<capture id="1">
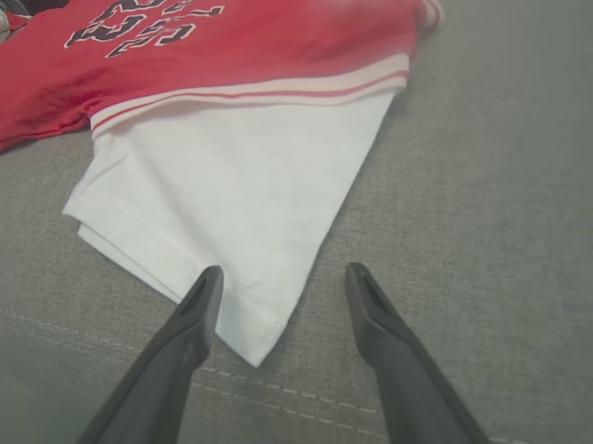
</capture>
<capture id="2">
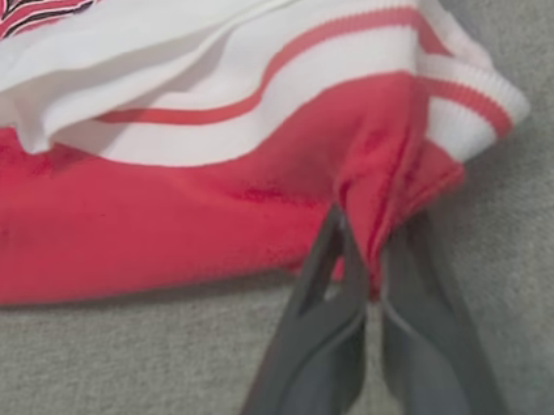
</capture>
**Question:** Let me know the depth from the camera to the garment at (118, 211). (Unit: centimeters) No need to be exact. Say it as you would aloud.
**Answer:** Fifteen centimetres.

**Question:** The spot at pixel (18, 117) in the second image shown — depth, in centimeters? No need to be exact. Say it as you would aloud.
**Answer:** Seventeen centimetres.

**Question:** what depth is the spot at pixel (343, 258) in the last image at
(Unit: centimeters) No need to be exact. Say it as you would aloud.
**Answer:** Nine centimetres.

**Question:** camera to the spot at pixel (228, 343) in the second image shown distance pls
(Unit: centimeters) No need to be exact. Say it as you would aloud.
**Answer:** Thirteen centimetres.

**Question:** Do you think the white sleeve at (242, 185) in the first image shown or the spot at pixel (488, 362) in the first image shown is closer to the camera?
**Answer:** The spot at pixel (488, 362) in the first image shown.

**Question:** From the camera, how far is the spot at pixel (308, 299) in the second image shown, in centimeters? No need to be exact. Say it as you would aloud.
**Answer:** Eight centimetres.

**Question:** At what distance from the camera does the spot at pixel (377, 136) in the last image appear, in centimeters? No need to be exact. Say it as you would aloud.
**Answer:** Nine centimetres.

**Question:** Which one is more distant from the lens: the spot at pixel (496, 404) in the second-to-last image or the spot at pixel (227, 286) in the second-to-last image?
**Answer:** The spot at pixel (227, 286) in the second-to-last image.

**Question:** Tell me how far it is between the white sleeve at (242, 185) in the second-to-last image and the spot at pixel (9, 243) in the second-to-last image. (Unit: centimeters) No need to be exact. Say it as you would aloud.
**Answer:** Thirteen centimetres.

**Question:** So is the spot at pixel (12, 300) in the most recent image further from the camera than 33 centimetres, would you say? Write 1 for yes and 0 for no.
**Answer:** 0

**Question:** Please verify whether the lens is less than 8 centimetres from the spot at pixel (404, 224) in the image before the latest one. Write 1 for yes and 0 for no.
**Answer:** 0

